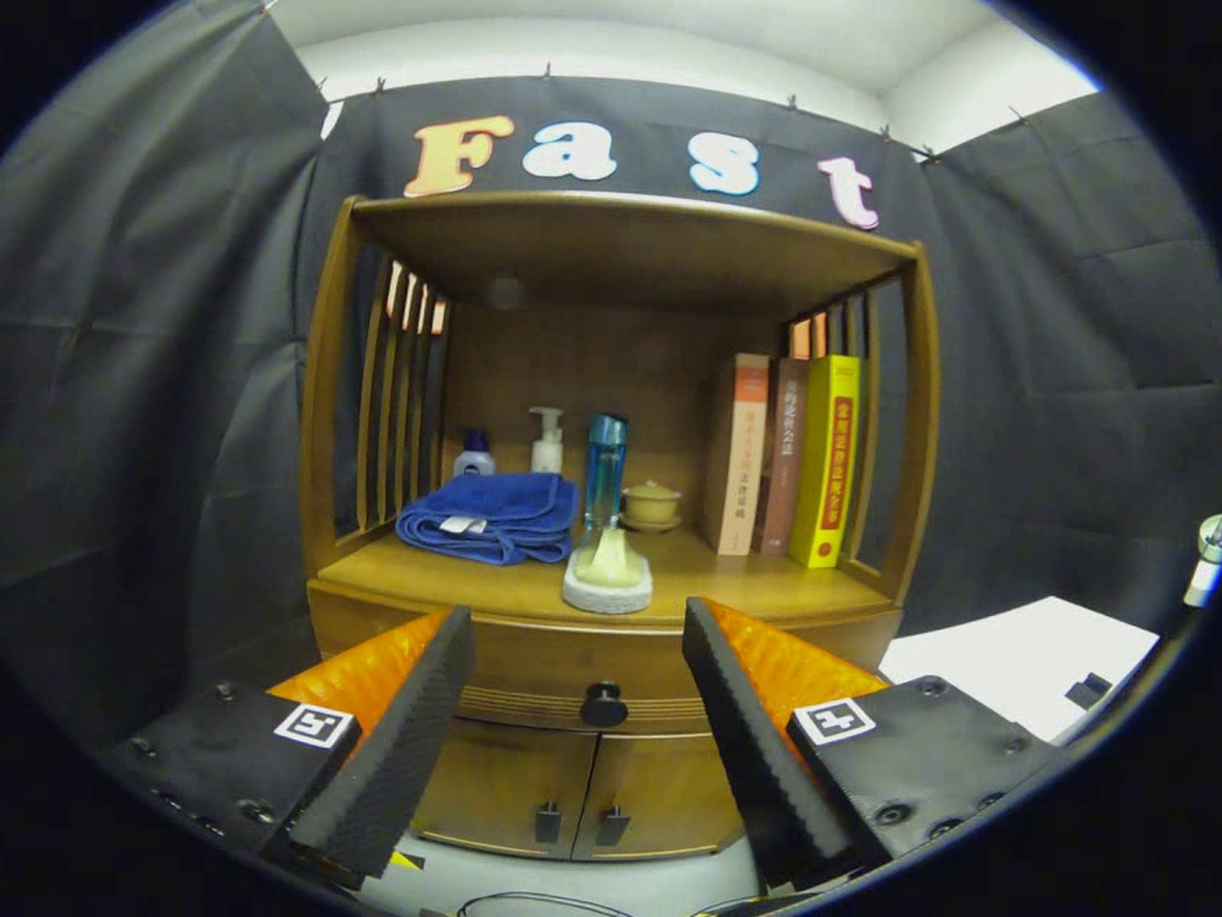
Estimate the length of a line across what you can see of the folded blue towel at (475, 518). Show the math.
Real span: about 20.2 cm
Edges: (396, 518), (576, 518)
Span in pixels = 576 - 396 = 180 px
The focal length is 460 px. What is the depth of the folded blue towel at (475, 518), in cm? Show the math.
Depth = focal length * real span / span in pixels = 460 * 20.2 / 180 = 51.6 cm
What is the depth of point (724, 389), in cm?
61.0
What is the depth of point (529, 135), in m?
1.168
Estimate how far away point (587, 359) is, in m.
0.724
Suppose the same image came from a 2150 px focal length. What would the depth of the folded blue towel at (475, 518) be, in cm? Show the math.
Depth = focal length * real span / span in pixels = 2150 * 20.2 / 180 = 241.3 cm
